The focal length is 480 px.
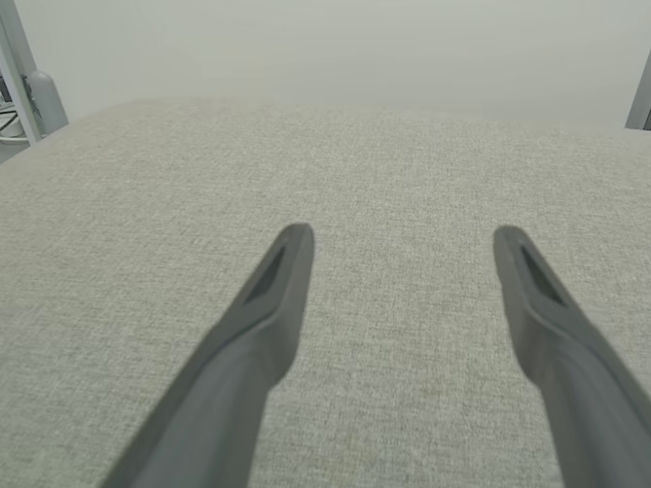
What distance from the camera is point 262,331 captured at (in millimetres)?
84

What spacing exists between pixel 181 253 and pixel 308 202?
76 mm

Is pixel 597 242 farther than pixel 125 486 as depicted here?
Yes

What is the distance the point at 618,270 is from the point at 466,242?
0.268 ft

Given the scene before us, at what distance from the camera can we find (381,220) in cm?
27.9

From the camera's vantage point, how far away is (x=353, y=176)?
0.322 meters

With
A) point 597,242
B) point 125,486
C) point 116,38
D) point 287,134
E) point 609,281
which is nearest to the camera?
point 125,486

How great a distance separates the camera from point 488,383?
0.623 feet

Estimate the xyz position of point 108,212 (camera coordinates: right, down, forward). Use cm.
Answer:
(-12.7, -2.0, 31.0)

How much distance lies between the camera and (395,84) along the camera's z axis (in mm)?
704

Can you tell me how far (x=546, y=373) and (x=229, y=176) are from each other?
0.939ft

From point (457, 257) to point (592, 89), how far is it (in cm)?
54.4

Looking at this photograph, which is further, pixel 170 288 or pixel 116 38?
pixel 116 38

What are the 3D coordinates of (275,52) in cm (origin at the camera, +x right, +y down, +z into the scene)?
(-7.4, -29.1, 72.7)

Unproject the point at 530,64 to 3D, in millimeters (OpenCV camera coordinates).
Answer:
(292, -258, 630)

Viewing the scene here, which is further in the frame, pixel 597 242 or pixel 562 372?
pixel 597 242

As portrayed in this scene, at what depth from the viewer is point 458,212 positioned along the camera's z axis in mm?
281

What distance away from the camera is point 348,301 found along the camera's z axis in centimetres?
23.0

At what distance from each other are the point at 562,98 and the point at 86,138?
1.964 feet

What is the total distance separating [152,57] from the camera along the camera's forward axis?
79.8 centimetres

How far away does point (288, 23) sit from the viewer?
69.4 centimetres

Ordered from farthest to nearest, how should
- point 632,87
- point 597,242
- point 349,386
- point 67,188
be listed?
point 632,87 > point 67,188 > point 597,242 > point 349,386
